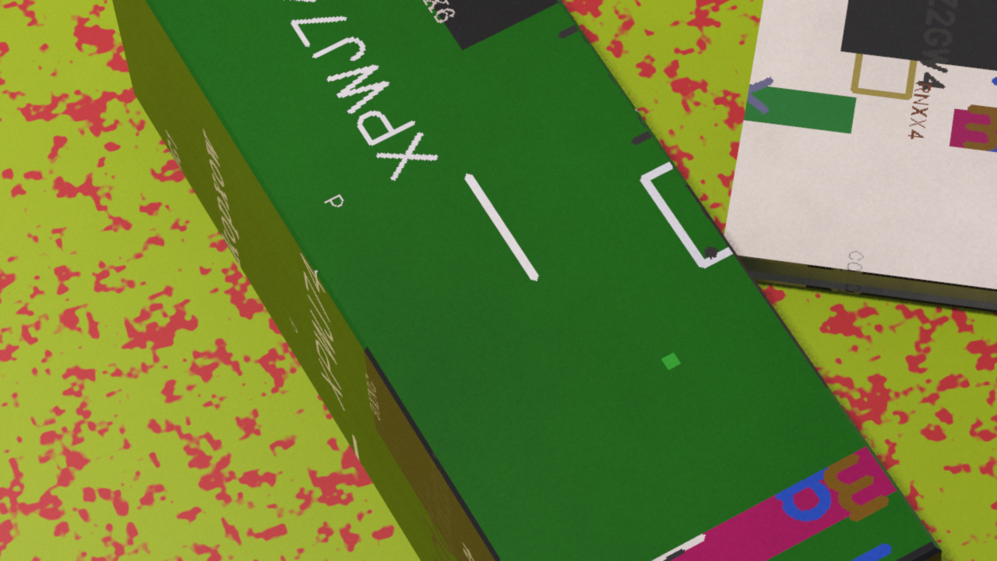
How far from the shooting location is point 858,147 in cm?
77.3

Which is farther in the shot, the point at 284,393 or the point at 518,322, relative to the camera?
the point at 284,393

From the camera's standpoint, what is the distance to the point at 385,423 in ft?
2.31

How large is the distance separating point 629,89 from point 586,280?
107mm

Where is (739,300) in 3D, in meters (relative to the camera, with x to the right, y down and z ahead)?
(0.044, 0.004, 0.691)

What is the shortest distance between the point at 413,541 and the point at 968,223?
129 mm

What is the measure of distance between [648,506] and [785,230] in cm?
10.9

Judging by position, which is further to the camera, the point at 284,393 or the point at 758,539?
the point at 284,393

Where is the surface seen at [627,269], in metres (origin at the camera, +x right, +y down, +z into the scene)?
(0.024, -0.002, 0.695)

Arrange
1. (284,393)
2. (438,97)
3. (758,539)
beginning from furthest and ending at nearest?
(284,393)
(438,97)
(758,539)

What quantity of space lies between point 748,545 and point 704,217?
6.7cm

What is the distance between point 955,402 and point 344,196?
0.14 m

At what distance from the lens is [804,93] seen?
0.78 meters

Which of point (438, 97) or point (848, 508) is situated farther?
point (438, 97)

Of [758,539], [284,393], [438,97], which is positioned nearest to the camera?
[758,539]

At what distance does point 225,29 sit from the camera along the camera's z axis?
2.378 ft

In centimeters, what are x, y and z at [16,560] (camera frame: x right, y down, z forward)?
(-9.4, 5.5, 74.6)

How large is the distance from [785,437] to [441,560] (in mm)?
79

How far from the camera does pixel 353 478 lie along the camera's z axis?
0.75 m

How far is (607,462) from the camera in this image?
0.68 m

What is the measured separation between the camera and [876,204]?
2.513 feet

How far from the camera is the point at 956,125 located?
2.541ft

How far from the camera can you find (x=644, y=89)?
79.3 cm
